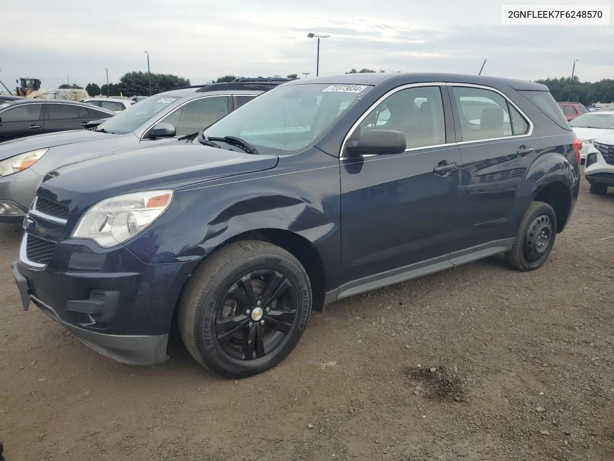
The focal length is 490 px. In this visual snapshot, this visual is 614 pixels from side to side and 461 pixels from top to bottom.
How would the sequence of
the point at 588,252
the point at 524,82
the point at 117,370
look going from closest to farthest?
1. the point at 117,370
2. the point at 524,82
3. the point at 588,252

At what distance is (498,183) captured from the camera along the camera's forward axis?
13.2ft

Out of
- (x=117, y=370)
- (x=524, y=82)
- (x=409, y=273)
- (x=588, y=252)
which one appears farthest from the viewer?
(x=588, y=252)

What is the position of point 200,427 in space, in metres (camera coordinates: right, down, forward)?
(-0.54, 1.01, 2.49)

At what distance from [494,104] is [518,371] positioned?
230cm

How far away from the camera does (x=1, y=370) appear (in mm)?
2963

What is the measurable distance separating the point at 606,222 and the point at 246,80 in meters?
5.79

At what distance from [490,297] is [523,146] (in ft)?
4.42

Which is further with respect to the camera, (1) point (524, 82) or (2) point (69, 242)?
(1) point (524, 82)

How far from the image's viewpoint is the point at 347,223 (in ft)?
10.2

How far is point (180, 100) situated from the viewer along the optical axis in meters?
6.18

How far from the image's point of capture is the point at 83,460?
2.25m

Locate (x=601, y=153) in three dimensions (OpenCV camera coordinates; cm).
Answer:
(518, -135, 855)

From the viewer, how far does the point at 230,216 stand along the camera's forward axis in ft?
8.74

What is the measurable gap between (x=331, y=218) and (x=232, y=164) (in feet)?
2.28

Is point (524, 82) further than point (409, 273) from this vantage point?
Yes

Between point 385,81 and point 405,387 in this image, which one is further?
point 385,81

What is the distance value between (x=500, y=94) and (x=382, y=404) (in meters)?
2.94

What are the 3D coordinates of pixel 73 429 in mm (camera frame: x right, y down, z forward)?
(-1179, 1003, 2451)

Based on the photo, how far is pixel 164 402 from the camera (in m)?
2.69

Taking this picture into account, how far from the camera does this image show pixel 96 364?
9.98ft

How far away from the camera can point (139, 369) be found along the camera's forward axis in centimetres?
301

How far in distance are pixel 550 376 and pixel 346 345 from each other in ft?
4.17
